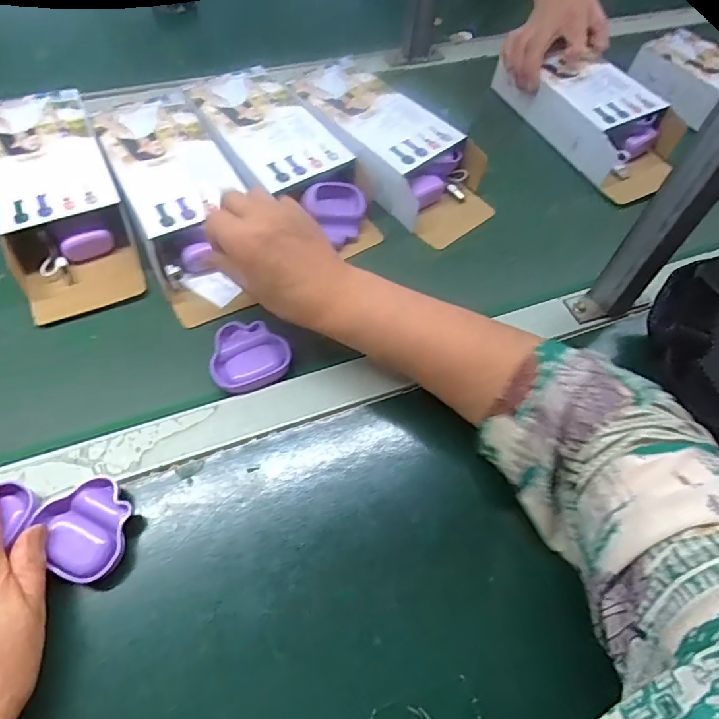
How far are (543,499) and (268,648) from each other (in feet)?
0.674

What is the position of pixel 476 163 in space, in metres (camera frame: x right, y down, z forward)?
(0.119, -0.199, 0.521)

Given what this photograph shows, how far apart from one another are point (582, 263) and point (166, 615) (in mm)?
466

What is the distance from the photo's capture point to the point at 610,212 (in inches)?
20.50

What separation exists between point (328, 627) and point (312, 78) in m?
0.518

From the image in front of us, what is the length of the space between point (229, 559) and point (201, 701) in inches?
3.21

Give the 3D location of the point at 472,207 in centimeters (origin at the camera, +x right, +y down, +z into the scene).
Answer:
(11.7, -15.7, 52.9)

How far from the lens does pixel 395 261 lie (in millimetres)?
529

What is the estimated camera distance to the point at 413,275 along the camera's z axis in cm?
52.6

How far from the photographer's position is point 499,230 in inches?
20.72

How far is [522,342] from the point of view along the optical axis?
352 millimetres

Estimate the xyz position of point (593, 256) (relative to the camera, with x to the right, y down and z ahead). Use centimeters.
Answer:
(23.0, -10.1, 50.2)

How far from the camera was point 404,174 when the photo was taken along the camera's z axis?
0.492 metres

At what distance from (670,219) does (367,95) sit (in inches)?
12.72

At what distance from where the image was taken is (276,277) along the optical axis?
14.51 inches

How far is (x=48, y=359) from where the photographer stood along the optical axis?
43.6cm

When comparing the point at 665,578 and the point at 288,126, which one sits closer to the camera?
the point at 665,578

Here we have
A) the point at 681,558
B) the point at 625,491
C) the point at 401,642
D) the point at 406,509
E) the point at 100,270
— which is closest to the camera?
the point at 681,558

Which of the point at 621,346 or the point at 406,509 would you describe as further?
the point at 621,346

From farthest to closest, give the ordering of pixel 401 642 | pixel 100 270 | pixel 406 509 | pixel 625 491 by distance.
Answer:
pixel 100 270, pixel 406 509, pixel 401 642, pixel 625 491

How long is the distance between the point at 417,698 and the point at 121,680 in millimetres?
181

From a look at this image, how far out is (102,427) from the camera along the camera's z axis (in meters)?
0.445

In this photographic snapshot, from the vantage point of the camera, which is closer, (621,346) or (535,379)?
(535,379)
